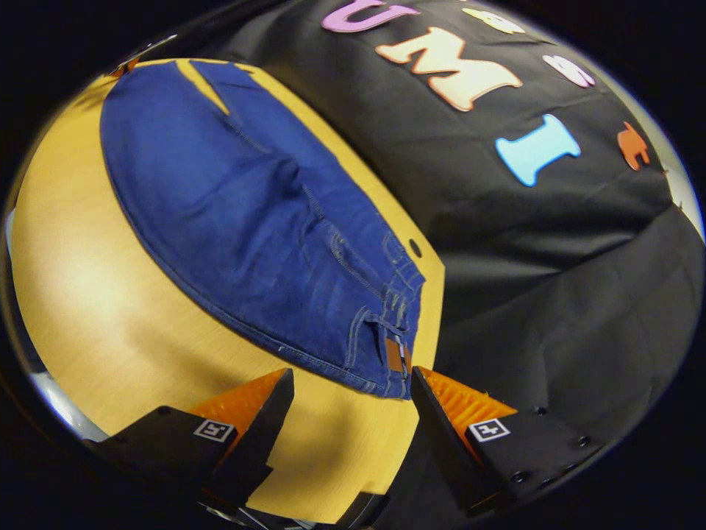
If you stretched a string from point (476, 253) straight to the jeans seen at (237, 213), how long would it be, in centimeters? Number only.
72.9
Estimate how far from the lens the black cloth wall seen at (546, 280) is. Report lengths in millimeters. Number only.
620
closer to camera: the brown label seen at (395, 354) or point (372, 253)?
brown label seen at (395, 354)
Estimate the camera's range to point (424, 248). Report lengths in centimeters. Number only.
60.8
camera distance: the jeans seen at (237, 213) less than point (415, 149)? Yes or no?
Yes.
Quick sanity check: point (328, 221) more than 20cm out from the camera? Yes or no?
Yes.
